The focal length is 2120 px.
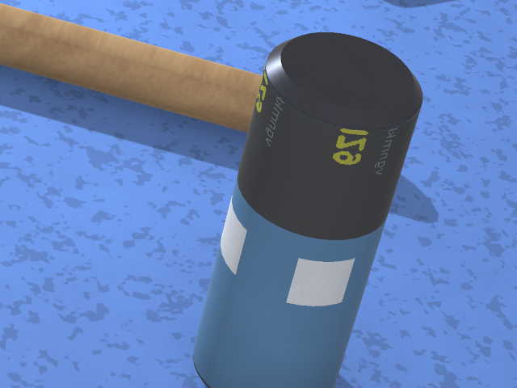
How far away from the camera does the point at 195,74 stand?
87.7 centimetres

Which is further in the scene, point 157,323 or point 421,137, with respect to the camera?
point 421,137

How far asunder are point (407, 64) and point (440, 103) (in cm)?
3.1

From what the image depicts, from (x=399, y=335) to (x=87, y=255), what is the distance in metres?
0.122

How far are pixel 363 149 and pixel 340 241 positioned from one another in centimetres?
3.8

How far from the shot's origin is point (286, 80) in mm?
682

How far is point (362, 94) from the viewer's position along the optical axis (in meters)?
0.683

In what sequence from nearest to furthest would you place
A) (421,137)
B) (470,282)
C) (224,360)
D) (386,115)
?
(386,115), (224,360), (470,282), (421,137)

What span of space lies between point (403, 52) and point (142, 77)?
0.150 m

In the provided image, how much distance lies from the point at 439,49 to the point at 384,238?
0.156 metres

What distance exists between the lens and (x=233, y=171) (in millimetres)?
869

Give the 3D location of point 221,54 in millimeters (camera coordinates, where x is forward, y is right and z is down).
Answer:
(938, -16, -62)

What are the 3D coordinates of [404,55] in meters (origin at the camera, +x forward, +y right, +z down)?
(0.970, 0.067, -0.063)

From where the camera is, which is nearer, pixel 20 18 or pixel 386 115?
pixel 386 115

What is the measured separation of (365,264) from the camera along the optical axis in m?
0.721

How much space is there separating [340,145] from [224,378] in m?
0.110

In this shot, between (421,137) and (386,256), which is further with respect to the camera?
(421,137)

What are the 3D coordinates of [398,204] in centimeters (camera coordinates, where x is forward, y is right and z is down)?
(87.4, 5.8, 0.4)

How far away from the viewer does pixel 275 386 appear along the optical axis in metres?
0.739

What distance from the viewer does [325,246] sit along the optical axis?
0.703m

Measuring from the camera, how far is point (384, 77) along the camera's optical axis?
695 mm

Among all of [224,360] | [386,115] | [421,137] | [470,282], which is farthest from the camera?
[421,137]

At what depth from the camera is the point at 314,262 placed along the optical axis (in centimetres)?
70.7
